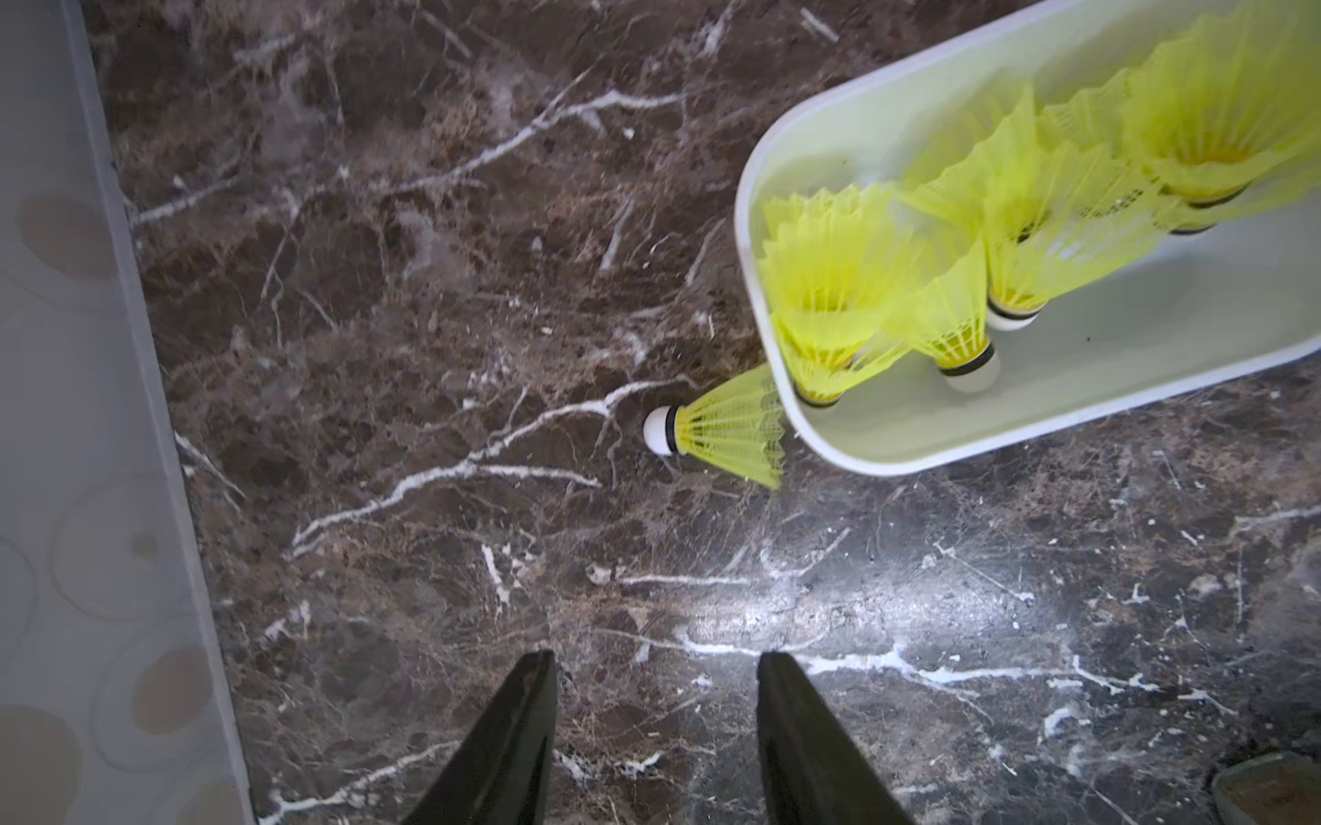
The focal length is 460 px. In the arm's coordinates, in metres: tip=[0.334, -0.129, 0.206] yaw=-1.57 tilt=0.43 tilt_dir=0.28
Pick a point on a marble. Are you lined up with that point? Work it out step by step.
Marble: at (428, 190)
Spot straight below the gripper: (693, 478)
Error right in the image ≈ -0.169 m
Error up in the image ≈ 0.171 m
Image right, in the arm's axes = (cos(yaw), sin(yaw)) = (cos(-1.57), sin(-1.57)) = (0.001, -1.000)
Image up, in the arm's axes = (-sin(yaw), cos(yaw)) = (1.000, 0.001)
Move = error right × image right + error up × image up = -0.169 × (0.001, -1.000) + 0.171 × (1.000, 0.001) = (0.171, 0.169) m
New position = tip + move = (0.334, -0.129) + (0.171, 0.169) = (0.505, 0.040) m
Length of the move = √(0.171² + 0.169²) = 0.240 m
Lined up (within 0.02 m)? 0.240 ≥ 0.02, so no
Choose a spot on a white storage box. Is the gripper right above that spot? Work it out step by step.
White storage box: at (1108, 333)
Spot straight below the gripper: (693, 478)
Error right in the image ≈ 0.225 m
Error up in the image ≈ 0.081 m
Image right, in the arm's axes = (cos(yaw), sin(yaw)) = (cos(-1.57), sin(-1.57)) = (0.001, -1.000)
Image up, in the arm's axes = (-sin(yaw), cos(yaw)) = (1.000, 0.001)
Move = error right × image right + error up × image up = 0.225 × (0.001, -1.000) + 0.081 × (1.000, 0.001) = (0.081, -0.225) m
New position = tip + move = (0.334, -0.129) + (0.081, -0.225) = (0.415, -0.354) m
Length of the move = √(0.081² + (-0.225)²) = 0.239 m
Lined up (within 0.02 m)? 0.239 ≥ 0.02, so no
